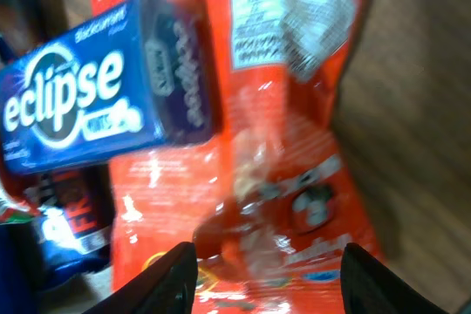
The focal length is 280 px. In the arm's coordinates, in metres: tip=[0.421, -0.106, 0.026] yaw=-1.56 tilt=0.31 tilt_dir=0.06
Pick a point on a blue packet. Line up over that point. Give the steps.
Blue packet: pixel (102, 96)
Spot straight below the gripper: (263, 257)
Error right in the picture ≈ -0.044 m
Error up in the picture ≈ 0.051 m
Picture right, in the arm's axes = (cos(yaw), sin(yaw)) = (cos(-1.56), sin(-1.56)) = (0.011, -1.000)
Picture up, in the arm's axes = (-sin(yaw), cos(yaw)) = (1.000, 0.011)
Move = error right · picture right + error up · picture up = -0.044 · (0.011, -1.000) + 0.051 · (1.000, 0.011) = (0.051, 0.045) m
Goal = tip + move = (0.421, -0.106) + (0.051, 0.045) = (0.472, -0.061) m
Distance to move = √(0.051² + 0.045²) = 0.068 m
Lined up to begin with (within 0.02 m)? 0.068 ≥ 0.02, so no
